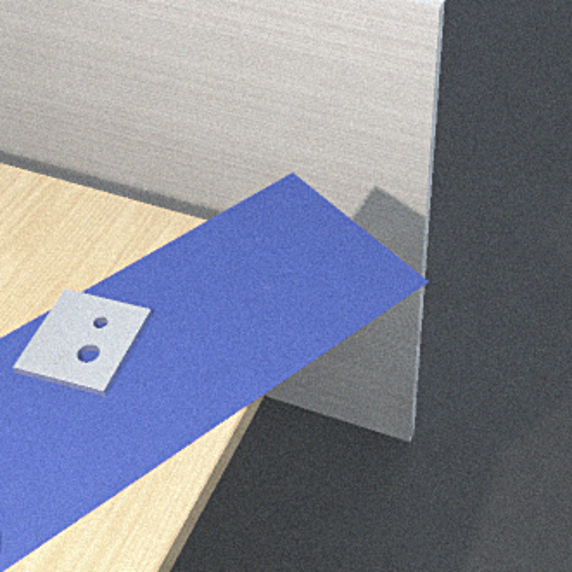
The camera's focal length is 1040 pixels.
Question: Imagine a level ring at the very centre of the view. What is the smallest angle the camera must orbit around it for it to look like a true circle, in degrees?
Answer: 42 degrees.

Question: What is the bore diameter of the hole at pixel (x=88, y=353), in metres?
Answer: 0.021 m.

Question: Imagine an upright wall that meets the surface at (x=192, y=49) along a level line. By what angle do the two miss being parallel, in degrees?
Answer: 0 degrees.

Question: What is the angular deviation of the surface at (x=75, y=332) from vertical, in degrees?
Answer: 90 degrees.

